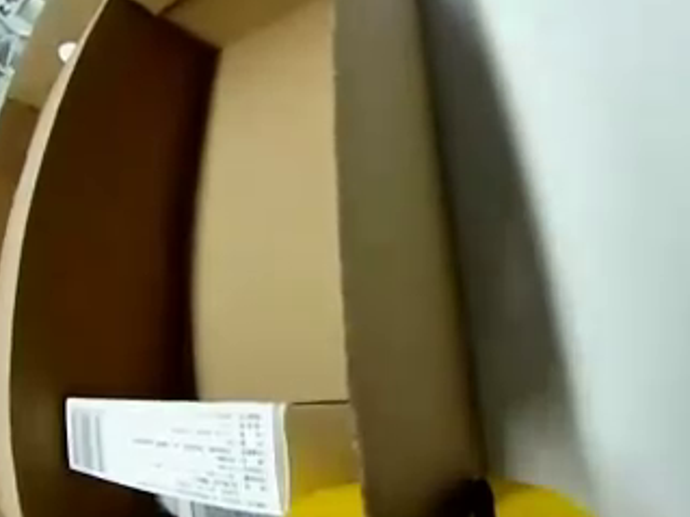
Judging by eye, the point at (x=182, y=494) is eleven centimetres from the camera.
Relative to the camera, the point at (x=254, y=364) sits at a depth of nineteen centimetres.
Depth-wise, of the point at (x=319, y=167) and the point at (x=595, y=507), the nearer is the point at (x=595, y=507).
The z-distance from the camera to the point at (x=665, y=247) is twelve centimetres.
